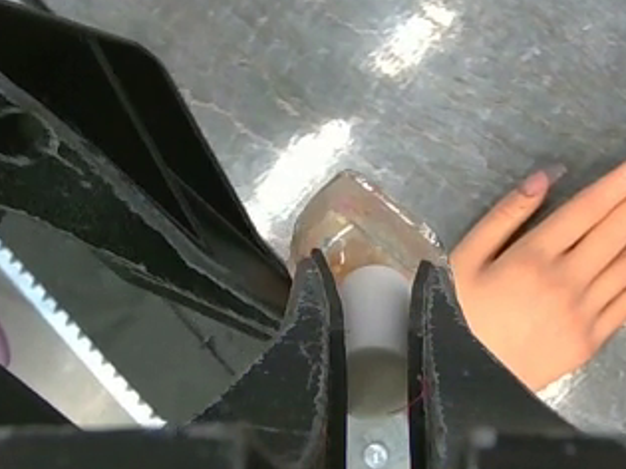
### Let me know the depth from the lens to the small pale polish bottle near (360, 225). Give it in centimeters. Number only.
17

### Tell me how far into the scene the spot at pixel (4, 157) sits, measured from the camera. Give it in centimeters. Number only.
12

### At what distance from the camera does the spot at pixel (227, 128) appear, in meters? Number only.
0.45

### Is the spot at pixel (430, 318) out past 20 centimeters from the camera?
No.

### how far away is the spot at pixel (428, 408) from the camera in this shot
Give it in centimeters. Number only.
8

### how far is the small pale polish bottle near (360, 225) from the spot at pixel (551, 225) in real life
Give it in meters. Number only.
0.24

